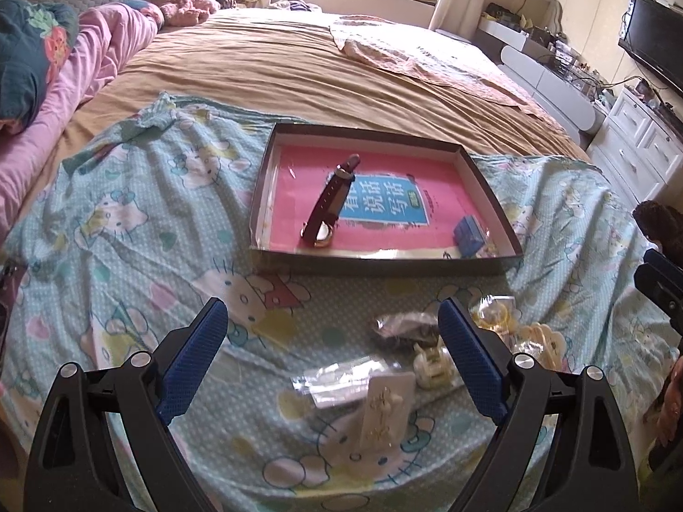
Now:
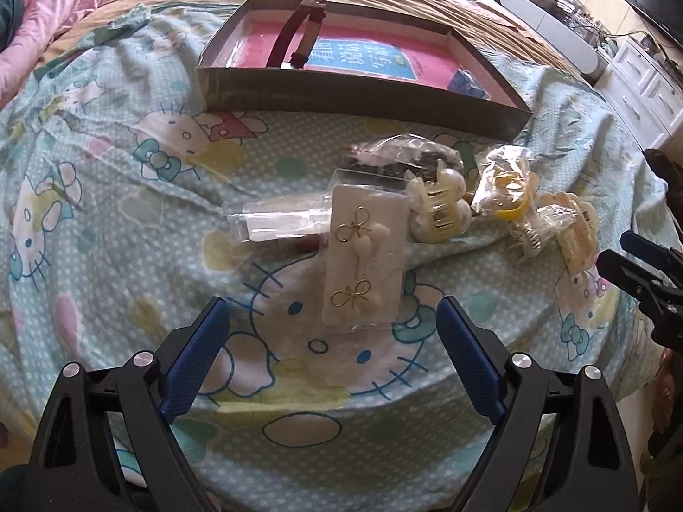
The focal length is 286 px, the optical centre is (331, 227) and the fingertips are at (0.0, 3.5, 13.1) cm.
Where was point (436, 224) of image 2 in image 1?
[432, 380]
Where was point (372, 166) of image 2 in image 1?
[391, 337]
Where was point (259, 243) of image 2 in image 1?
[322, 408]
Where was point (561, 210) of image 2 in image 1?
[532, 347]
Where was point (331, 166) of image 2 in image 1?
[362, 333]
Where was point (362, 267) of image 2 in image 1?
[384, 420]
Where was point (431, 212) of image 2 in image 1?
[430, 376]
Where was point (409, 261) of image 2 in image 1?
[413, 406]
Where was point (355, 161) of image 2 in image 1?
[380, 336]
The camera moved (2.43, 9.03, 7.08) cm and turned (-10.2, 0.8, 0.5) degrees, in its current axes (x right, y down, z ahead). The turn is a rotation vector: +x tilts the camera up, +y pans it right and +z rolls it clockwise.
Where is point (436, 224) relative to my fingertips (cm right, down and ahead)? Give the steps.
Same point in image 1: (432, 380)
Lens distortion: too large to triangulate
Depth ≈ 15.1 cm
Right of the camera ≈ 5.8 cm
Down from the camera ≈ -0.2 cm
Offset = (right, down, depth) − fingertips = (5.8, -0.2, 15.1) − (0.0, 3.5, 13.1) = (5.8, -3.7, 2.0) cm
Would the fingertips close on that exact spot? no
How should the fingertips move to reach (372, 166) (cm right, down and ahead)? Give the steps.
Same point in image 1: (391, 337)
Lens distortion: too large to triangulate
Depth ≈ 16.8 cm
Right of the camera = (x − centre x) × depth / focal length = (372 − 331) × 16.8 / 286 = 2.4 cm
Down from the camera = (y − centre y) × depth / focal length = (166 − 227) × 16.8 / 286 = -3.6 cm
Offset = (right, down, depth) − fingertips = (2.4, -3.6, 16.8) − (0.0, 3.5, 13.1) = (2.4, -7.1, 3.7) cm
Would the fingertips close on that exact spot? no
